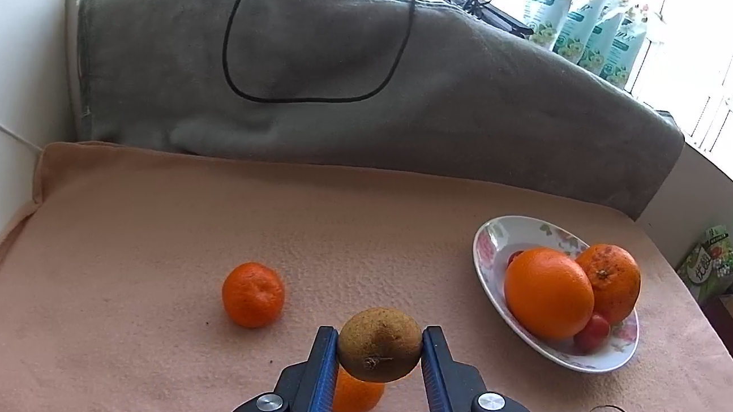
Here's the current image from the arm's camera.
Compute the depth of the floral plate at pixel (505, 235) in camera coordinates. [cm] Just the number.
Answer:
32
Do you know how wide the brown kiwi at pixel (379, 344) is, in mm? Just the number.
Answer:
28
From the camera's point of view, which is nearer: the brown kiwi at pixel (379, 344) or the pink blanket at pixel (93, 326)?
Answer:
brown kiwi
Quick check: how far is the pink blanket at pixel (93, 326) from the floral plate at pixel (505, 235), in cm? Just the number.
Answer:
35
